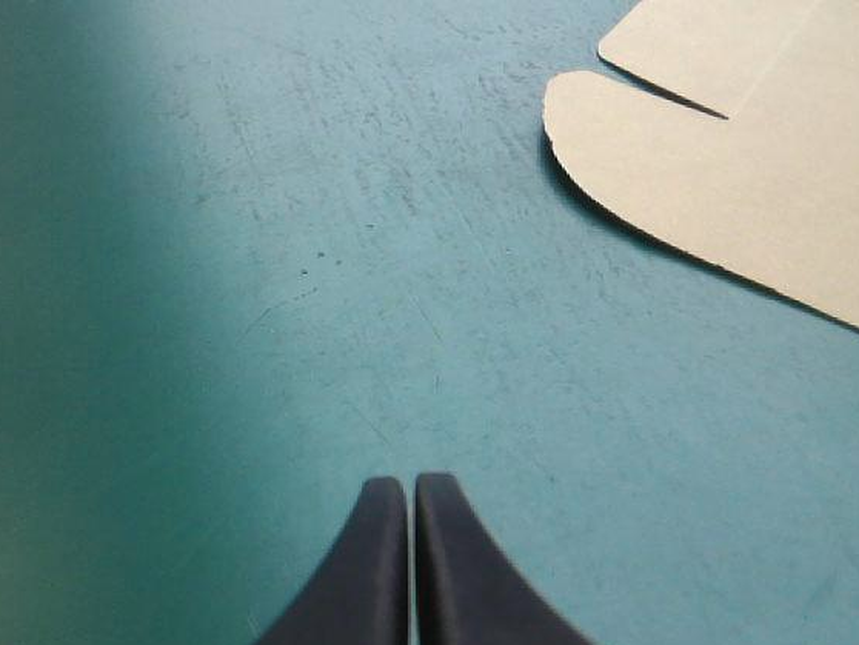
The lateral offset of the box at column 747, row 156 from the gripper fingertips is 7 inches to the right.
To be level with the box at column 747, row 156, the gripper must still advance 12 inches.
